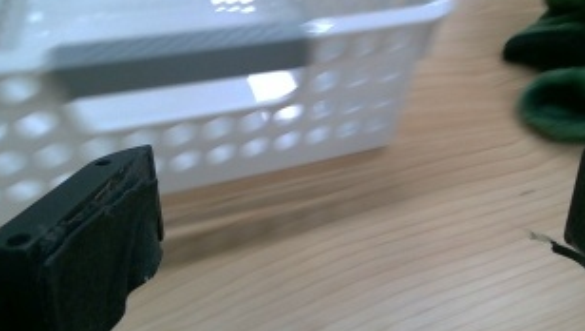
Question: How much distance separates the camera from pixel (547,233)?
Answer: About 18.2 cm

Question: Along the viewing direction, how far away is pixel (511,263)?
Answer: About 17.0 cm

Question: Which sits closer to the camera, pixel (511,116) or pixel (578,210), in this frame?
Answer: Pixel (578,210)

Question: Between pixel (511,116) and pixel (511,263), how far is it?
Answer: About 10.7 cm

Question: Estimate how far from the lens pixel (234,322) is.
Answer: About 15.1 cm

Question: For pixel (580,124) and pixel (416,248), whose distance to the camera is larger?
Answer: Pixel (580,124)

Question: Work out how far pixel (578,210) is from pixel (234,322).
Answer: About 11.6 cm

